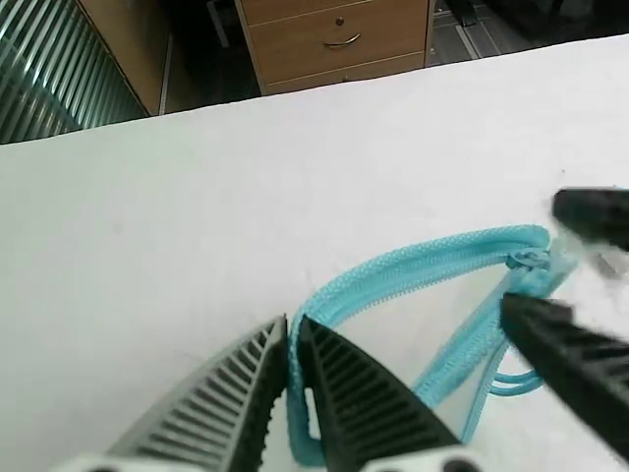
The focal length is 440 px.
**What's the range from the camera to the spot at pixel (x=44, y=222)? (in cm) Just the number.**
40.9

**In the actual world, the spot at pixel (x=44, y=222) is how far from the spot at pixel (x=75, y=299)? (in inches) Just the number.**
3.7

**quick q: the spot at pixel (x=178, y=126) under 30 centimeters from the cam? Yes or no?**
No

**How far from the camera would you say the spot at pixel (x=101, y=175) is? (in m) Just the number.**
0.430

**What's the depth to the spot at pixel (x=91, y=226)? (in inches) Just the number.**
15.7

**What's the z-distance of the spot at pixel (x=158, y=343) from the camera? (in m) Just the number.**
0.336

